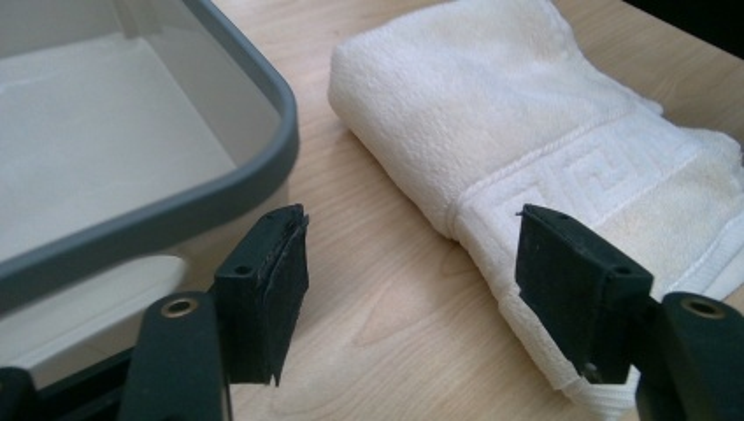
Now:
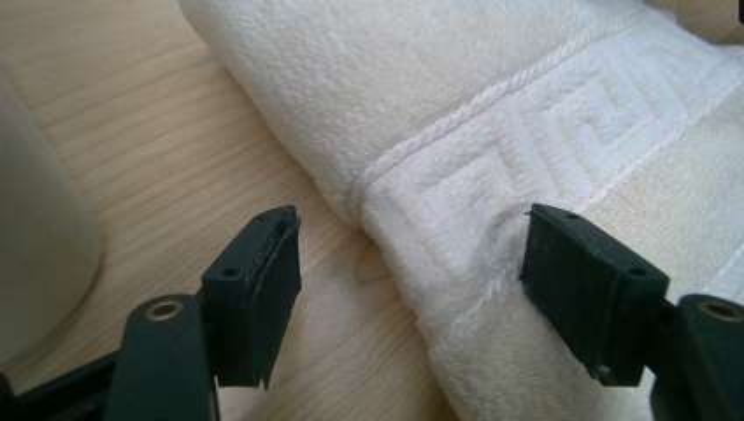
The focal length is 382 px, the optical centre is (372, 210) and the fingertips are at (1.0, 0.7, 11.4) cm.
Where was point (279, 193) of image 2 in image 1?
[390, 217]
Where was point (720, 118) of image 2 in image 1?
[683, 177]
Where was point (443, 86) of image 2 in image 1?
[503, 151]
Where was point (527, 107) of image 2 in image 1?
[554, 164]
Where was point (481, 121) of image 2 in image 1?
[526, 171]
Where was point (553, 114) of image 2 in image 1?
[571, 170]
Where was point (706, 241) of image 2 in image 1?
[671, 252]
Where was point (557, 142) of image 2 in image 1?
[574, 186]
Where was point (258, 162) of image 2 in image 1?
[374, 196]
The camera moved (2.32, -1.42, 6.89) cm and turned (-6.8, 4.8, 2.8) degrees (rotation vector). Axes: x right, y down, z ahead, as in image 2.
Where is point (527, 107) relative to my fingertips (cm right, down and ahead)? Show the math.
Same point in image 1: (554, 164)
Lens distortion: small, but there's too little parallax to triangulate reliably
Depth ≈ 11.0 cm
Right of the camera = (x − centre x) × depth / focal length = (527 − 372) × 11.0 / 382 = 4.5 cm
Down from the camera = (y − centre y) × depth / focal length = (107 − 210) × 11.0 / 382 = -3.0 cm
Offset = (right, down, depth) − fingertips = (4.5, -3.0, 11.0) − (1.0, 0.7, 11.4) = (3.5, -3.7, -0.4) cm
Is that point where the fingertips would close? no
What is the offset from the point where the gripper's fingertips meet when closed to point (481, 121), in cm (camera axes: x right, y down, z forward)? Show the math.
Same point in image 1: (526, 171)
Lens distortion: small
With the camera's turn undone = (526, 171) rotated by (6.8, -4.8, -2.8) degrees = (489, 120)
Parallax in x = 489 − 481 = 8 px, too small to triangulate
Depth ≈ 10.1 cm
Right of the camera = (x − centre x) × depth / focal length = (481 − 372) × 10.1 / 382 = 2.9 cm
Down from the camera = (y − centre y) × depth / focal length = (121 − 210) × 10.1 / 382 = -2.4 cm
Offset = (right, down, depth) − fingertips = (2.9, -2.4, 10.1) − (1.0, 0.7, 11.4) = (1.9, -3.1, -1.3) cm
Is that point where the fingertips would close? no
